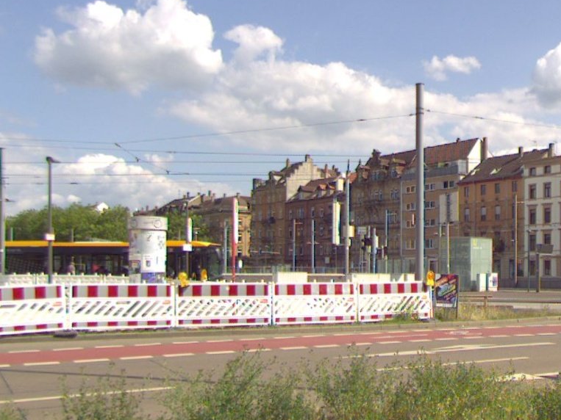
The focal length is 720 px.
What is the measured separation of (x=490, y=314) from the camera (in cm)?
1871

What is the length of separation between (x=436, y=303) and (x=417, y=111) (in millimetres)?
6402

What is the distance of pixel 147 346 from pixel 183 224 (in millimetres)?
23849

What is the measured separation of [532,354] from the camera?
11517mm

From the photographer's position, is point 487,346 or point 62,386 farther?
point 487,346

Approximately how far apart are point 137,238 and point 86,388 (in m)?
13.1

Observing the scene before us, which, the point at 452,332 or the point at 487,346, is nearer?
the point at 487,346

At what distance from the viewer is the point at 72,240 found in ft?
131

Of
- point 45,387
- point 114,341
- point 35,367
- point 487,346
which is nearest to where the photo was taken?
point 45,387

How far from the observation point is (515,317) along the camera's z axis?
61.0 ft

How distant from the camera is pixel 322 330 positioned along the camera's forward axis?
51.9 feet

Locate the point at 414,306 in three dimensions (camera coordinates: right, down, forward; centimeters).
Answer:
(350, 243, 1859)

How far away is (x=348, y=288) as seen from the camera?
1788 centimetres

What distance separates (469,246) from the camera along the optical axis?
182 ft

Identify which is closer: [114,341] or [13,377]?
[13,377]

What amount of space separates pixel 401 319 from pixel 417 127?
23.6 feet

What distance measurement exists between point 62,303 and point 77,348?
11.8m

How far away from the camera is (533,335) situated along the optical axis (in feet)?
45.9

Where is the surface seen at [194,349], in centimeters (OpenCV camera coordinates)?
(-138, 228, 1261)

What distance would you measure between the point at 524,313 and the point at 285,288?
7.12m

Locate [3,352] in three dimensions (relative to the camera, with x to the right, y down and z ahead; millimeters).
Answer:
(-4374, 2258, 12776)

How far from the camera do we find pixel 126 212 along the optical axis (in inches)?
879

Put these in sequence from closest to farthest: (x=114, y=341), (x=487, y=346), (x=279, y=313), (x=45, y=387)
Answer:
(x=45, y=387), (x=487, y=346), (x=114, y=341), (x=279, y=313)
